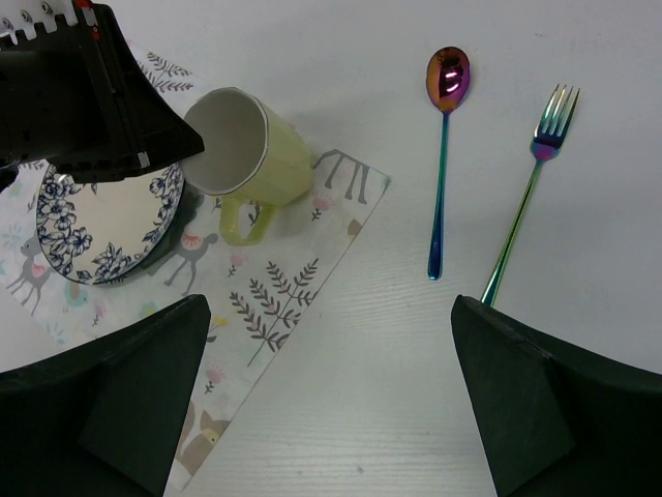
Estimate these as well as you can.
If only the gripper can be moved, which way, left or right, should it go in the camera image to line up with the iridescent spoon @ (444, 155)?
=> Right
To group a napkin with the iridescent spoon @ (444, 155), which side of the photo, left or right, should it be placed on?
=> Right
